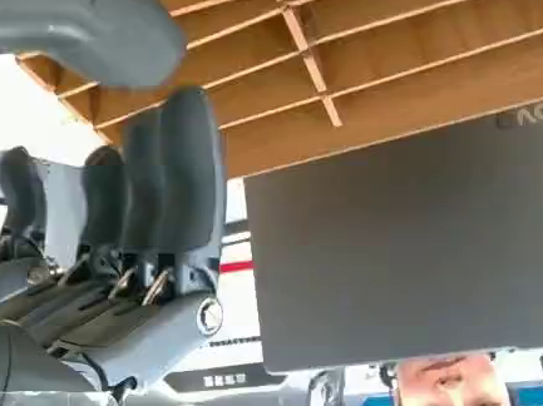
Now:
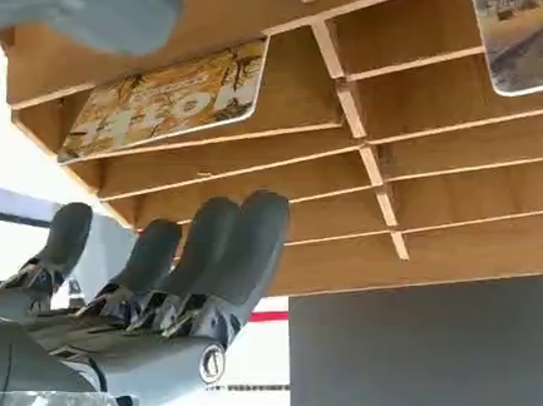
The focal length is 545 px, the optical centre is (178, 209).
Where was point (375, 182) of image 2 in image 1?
[301, 46]
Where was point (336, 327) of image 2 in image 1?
[289, 208]
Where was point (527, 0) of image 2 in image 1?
out of view
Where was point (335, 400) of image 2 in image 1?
[293, 272]
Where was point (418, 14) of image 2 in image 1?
out of view
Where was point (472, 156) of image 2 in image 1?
[380, 7]
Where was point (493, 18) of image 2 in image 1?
out of view
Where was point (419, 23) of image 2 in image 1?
out of view
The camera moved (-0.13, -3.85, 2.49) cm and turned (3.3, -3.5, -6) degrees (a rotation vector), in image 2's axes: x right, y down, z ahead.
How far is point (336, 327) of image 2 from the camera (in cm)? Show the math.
Match in image 1: (289, 208)
Lens distortion: small
With the camera's turn undone = (289, 208) rotated by (-3.3, 3.5, 6) degrees = (322, 253)
Shift in y = 253 - 327 = -74 px
Pixels from centre = 253 - 209 = 44 px
Depth = (focal length · move down - pixels from centre · move ahead) / shift = (545 · (-3.85) - 44 · 2.49) / (-74) = (-2098.25 - 109.56) / (-74) = -2207.81 / (-74) = 29.8 cm
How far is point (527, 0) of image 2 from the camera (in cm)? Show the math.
Match in image 1: out of view, so can't triangulate
Depth by eye ≈ 11.1 cm
